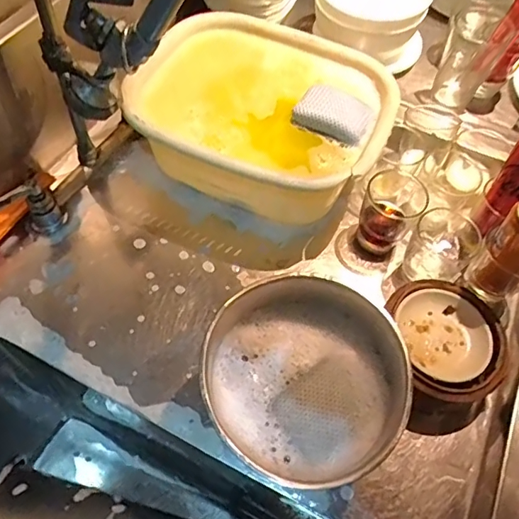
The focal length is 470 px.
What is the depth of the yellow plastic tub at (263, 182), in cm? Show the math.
Edges: (126, 76), (368, 170)
Actual span ≈ 37.4 cm
Span in the image = √((368 − 126)² + (170 − 76)²) = 260 px
Depth = focal length × actual span ÷ span in the image = 470 × 37.4 ÷ 260 = 67.6 cm
